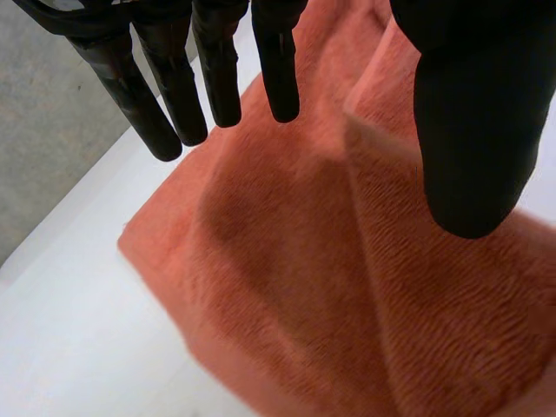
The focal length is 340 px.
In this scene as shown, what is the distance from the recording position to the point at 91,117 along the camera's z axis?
1.951 feet

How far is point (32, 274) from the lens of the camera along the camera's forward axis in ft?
1.470

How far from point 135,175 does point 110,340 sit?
0.243m

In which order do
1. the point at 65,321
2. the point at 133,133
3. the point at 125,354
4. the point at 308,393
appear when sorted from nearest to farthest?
the point at 308,393 → the point at 125,354 → the point at 65,321 → the point at 133,133

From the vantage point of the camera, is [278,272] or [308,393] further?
[278,272]

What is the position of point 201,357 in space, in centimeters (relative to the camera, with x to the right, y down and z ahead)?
(-4.0, 7.7, 17.8)

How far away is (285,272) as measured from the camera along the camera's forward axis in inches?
6.84

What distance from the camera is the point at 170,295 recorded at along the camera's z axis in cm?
23.2

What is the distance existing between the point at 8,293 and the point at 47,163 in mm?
231

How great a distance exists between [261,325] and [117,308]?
16.0 centimetres

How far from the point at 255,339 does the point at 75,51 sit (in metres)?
0.598

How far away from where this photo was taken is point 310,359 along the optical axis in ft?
0.459

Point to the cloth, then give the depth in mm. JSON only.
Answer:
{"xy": [330, 287], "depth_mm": 157}

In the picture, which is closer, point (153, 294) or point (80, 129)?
point (153, 294)

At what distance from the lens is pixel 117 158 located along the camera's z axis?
541mm

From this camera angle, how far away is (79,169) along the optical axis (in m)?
0.614

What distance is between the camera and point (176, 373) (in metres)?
0.189

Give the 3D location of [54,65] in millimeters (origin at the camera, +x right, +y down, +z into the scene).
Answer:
(-361, -234, 543)
